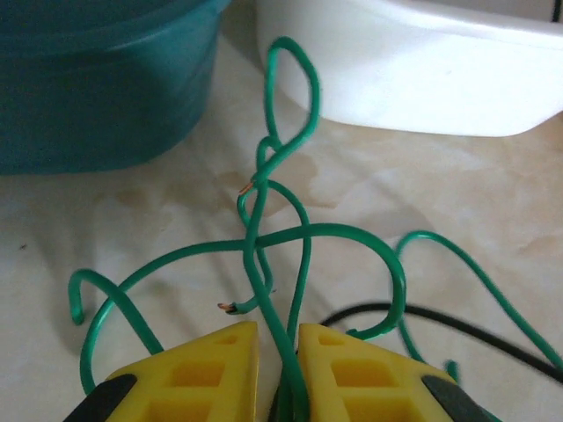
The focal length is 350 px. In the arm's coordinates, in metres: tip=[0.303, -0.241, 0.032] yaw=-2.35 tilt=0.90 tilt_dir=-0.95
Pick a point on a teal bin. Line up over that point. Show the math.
Teal bin: at (106, 78)
Where the gripper would land: (265, 344)
Offset right in the image ≈ -0.047 m
Offset up in the image ≈ 0.049 m
Image right, in the arm's axes = (cos(yaw), sin(yaw)) = (cos(-2.35), sin(-2.35)) = (-0.703, -0.711)
Image up, in the arm's axes = (-sin(yaw), cos(yaw)) = (0.711, -0.703)
Move = offset right × image right + offset up × image up = -0.047 × (-0.703, -0.711) + 0.049 × (0.711, -0.703) = (0.068, -0.001) m
Target = tip + move = (0.303, -0.241) + (0.068, -0.001) = (0.371, -0.242) m
Distance to move = √(0.068² + (-0.001)²) = 0.068 m
Lined up before the move (within 0.02 m)? 0.068 ≥ 0.02, so no
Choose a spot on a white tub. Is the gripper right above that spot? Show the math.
White tub: at (403, 65)
Where the gripper would land: (265, 344)
Offset right in the image ≈ 0.032 m
Offset up in the image ≈ 0.078 m
Image right, in the arm's axes = (cos(yaw), sin(yaw)) = (cos(-2.35), sin(-2.35)) = (-0.703, -0.711)
Image up, in the arm's axes = (-sin(yaw), cos(yaw)) = (0.711, -0.703)
Move = offset right × image right + offset up × image up = 0.032 × (-0.703, -0.711) + 0.078 × (0.711, -0.703) = (0.033, -0.078) m
Target = tip + move = (0.303, -0.241) + (0.033, -0.078) = (0.336, -0.319) m
Distance to move = √(0.033² + (-0.078)²) = 0.085 m
Lined up (within 0.02 m)? 0.085 ≥ 0.02, so no
